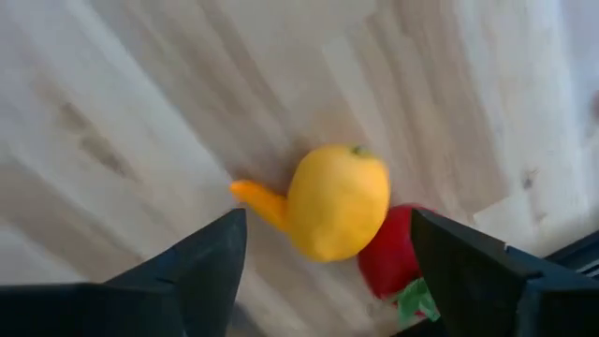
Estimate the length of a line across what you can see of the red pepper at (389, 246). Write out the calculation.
Real size ≈ 5.9 cm
Edge pixels: (388, 297), (391, 208)
Size in pixels = √((391 - 388)² + (297 - 208)²) = 89 px
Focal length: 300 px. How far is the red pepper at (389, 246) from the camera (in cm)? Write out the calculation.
Depth = focal length · real size / size in pixels = 300 · 5.9 / 89 = 19.9 cm
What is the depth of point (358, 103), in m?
0.187
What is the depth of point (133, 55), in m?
0.158
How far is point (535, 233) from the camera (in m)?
0.257
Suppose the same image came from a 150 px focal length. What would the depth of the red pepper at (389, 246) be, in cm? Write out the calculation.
Depth = focal length · real size / size in pixels = 150 · 5.9 / 89 = 9.9 cm
